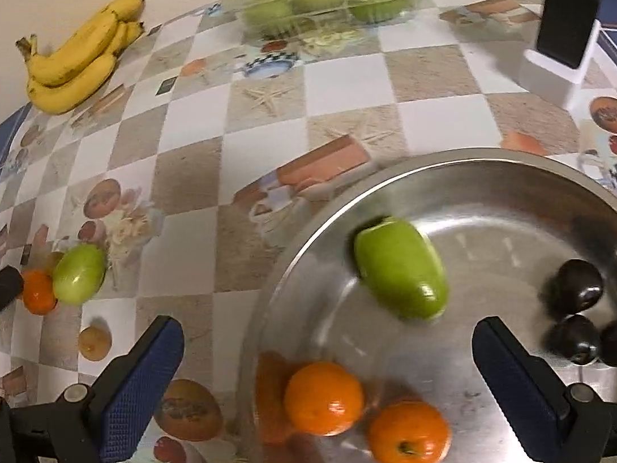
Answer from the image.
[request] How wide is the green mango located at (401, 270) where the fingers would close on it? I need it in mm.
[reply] 38mm.
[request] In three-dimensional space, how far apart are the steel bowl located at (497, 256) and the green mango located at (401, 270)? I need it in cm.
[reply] 6.4cm.
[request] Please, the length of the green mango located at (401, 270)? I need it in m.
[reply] 0.054m.
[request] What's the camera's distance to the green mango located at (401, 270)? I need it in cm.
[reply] 15.7cm.
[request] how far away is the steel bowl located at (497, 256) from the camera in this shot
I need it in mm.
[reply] 177mm.
